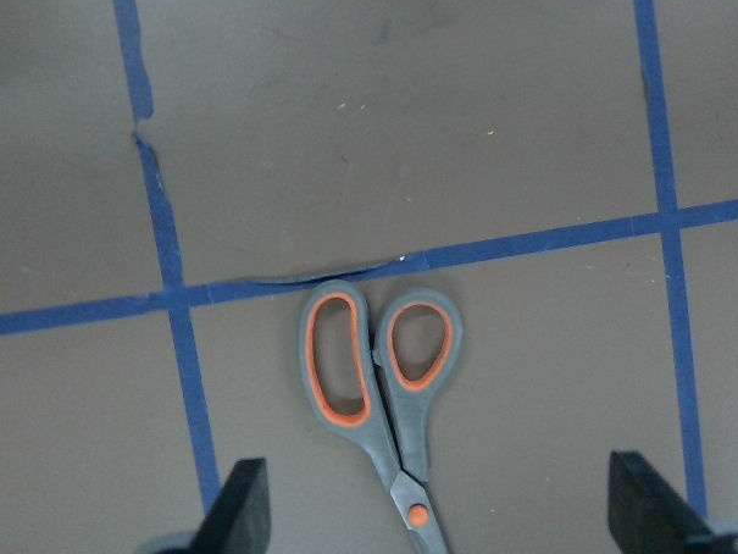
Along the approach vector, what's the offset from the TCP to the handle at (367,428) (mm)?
104mm.
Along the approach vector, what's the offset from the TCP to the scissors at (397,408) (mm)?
105mm.
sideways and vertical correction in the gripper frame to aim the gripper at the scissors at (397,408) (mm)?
Left 11mm; down 22mm.
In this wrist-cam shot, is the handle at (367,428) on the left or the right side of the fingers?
Left.
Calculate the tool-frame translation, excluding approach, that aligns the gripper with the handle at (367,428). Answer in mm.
Left 25mm; down 31mm.
